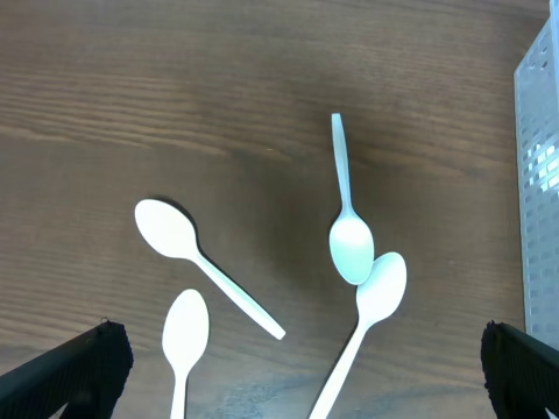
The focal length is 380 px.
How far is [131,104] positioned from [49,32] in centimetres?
14.0

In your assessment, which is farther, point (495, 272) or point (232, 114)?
point (232, 114)

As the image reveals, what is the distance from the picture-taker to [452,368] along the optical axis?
29.1 centimetres

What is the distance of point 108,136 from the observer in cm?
37.9

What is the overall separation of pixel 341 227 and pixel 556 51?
216 millimetres

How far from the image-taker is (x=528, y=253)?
0.30m

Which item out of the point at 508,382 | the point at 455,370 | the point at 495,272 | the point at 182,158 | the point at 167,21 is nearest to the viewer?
the point at 508,382

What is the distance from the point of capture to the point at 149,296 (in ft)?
1.07

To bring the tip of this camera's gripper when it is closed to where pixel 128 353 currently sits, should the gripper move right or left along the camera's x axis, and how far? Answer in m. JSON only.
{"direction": "left", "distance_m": 0.044}

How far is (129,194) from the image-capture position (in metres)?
0.36

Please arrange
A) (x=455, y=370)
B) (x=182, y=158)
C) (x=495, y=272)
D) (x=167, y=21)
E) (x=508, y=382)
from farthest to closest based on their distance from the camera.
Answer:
(x=167, y=21), (x=182, y=158), (x=495, y=272), (x=455, y=370), (x=508, y=382)

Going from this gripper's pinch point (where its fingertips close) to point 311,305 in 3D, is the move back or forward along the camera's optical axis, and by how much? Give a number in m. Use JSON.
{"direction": "forward", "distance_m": 0.219}

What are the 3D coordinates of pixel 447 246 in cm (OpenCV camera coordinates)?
(14.7, 3.2, 32.2)

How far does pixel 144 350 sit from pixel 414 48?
38.7 cm

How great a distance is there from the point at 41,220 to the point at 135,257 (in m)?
0.10

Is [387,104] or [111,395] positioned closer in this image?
[111,395]

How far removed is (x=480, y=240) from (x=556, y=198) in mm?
72

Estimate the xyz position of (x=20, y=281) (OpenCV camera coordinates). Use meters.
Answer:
(-0.225, 0.062, 0.339)

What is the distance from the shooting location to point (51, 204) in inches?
14.19

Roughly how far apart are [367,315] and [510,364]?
233mm

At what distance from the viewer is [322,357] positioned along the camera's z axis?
0.30 meters

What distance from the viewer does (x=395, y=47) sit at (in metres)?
0.39

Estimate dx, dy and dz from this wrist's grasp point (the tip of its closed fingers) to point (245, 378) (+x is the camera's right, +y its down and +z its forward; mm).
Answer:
(-32, 100, 206)

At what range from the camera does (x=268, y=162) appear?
0.36m

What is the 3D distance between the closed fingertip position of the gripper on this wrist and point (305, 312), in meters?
0.23

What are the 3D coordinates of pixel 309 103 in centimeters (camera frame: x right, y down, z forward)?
(3.0, -10.6, 37.6)

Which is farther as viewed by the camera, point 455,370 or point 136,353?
point 136,353
